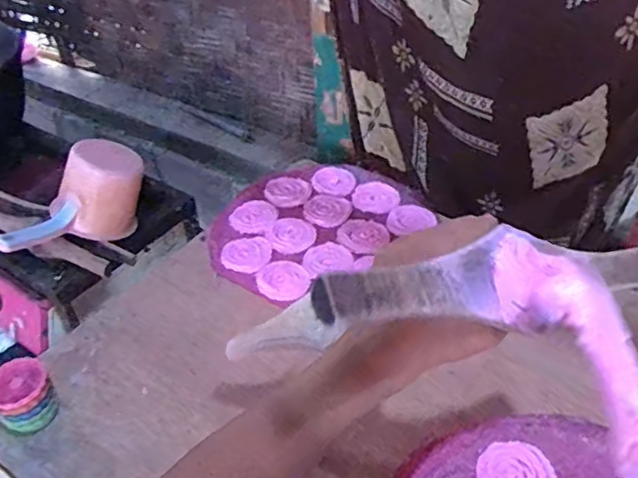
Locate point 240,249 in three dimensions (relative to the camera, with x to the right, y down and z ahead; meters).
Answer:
(-0.117, 0.015, 0.872)

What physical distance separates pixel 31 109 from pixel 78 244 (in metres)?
0.814

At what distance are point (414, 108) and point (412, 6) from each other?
0.497 feet

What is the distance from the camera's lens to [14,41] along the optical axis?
119.1 centimetres

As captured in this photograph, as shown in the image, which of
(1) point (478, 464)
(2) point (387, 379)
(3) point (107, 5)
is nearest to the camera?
(2) point (387, 379)

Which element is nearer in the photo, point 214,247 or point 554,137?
point 554,137

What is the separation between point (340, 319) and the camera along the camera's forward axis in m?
0.293

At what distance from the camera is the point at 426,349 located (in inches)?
15.26

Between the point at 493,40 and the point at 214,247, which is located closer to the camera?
the point at 493,40

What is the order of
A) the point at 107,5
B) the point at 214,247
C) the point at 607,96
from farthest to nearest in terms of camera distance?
the point at 107,5 → the point at 214,247 → the point at 607,96

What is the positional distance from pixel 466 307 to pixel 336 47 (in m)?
0.684

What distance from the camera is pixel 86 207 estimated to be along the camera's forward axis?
3.051 feet

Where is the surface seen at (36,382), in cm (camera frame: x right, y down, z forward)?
(-30.2, 15.4, 62.1)

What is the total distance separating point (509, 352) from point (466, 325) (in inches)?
14.79

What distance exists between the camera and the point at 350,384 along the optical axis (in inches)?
15.60

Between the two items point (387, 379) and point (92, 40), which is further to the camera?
point (92, 40)

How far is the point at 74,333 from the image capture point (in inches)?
29.94

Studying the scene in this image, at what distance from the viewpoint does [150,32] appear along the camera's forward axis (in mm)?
1428

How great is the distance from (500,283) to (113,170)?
0.736 meters

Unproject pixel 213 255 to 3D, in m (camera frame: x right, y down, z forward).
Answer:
(-0.156, 0.024, 0.864)

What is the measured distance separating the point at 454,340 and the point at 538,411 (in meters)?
0.349

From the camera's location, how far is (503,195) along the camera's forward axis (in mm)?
864

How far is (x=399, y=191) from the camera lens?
0.964 metres
